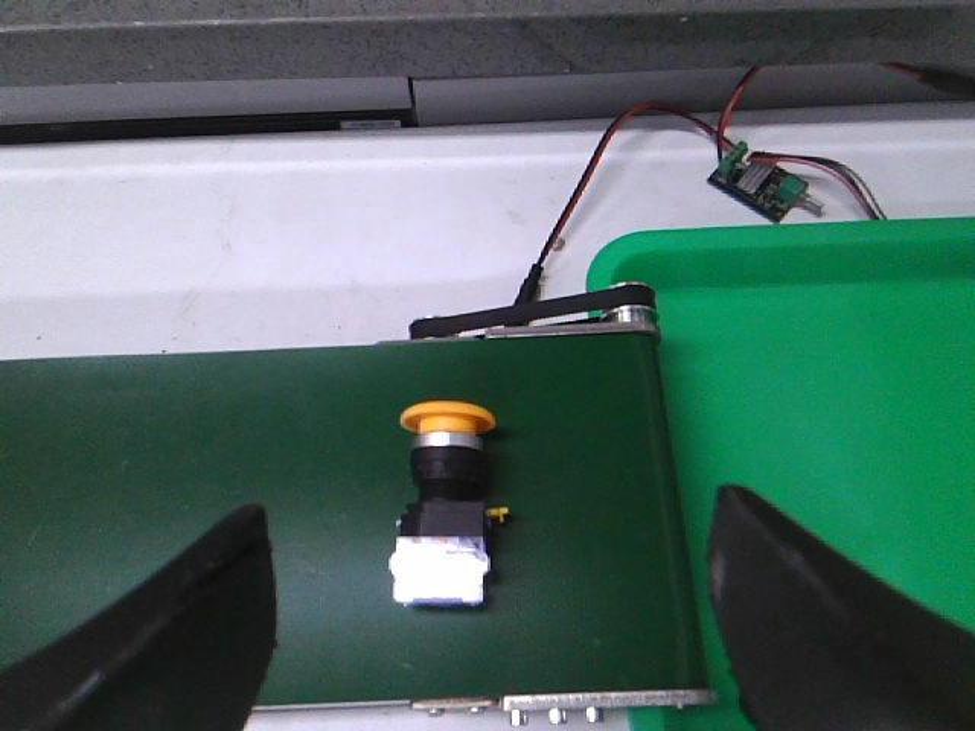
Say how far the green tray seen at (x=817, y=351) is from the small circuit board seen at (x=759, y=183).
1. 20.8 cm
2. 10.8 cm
2.
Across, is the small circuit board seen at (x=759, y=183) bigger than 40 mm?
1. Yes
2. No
2.
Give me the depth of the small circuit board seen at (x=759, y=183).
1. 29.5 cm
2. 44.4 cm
2.
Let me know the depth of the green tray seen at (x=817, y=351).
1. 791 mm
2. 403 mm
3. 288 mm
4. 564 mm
2.
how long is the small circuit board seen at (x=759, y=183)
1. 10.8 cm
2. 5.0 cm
2.
